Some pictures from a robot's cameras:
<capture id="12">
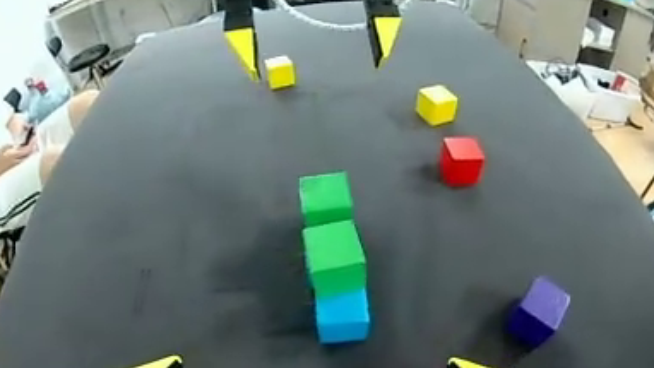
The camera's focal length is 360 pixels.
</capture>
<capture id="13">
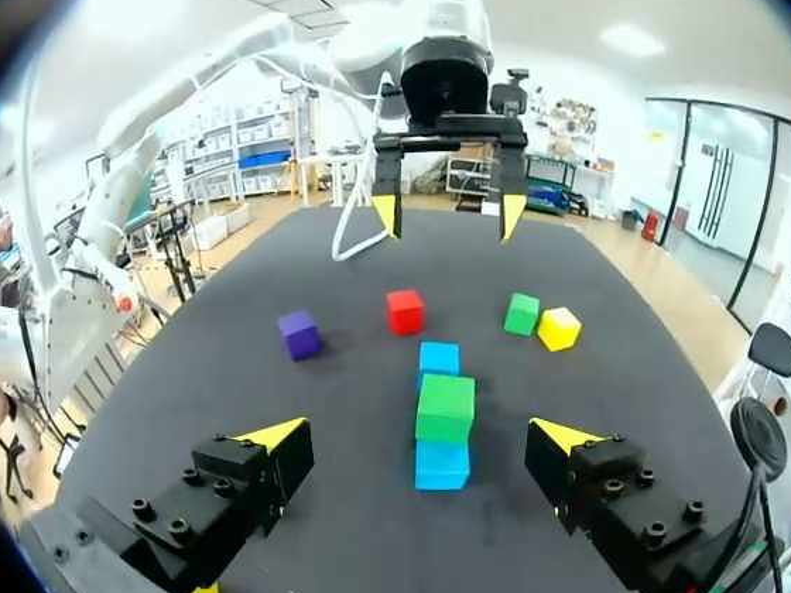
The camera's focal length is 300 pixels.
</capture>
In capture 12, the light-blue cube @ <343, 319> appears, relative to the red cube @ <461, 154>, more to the left.
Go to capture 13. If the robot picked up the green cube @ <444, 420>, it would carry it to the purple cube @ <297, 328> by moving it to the left in the frame.
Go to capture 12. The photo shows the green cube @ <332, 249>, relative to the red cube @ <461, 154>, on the left.
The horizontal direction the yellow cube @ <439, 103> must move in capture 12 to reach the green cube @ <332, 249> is left.
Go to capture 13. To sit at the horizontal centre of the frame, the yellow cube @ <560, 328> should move left.
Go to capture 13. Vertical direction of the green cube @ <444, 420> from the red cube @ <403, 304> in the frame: down
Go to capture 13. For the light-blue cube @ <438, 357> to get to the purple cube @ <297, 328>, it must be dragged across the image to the left.
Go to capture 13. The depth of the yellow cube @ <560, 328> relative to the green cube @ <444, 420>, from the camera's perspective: farther.
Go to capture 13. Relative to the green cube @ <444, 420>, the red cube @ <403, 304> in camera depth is farther.
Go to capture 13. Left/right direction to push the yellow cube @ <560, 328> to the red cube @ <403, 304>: left.
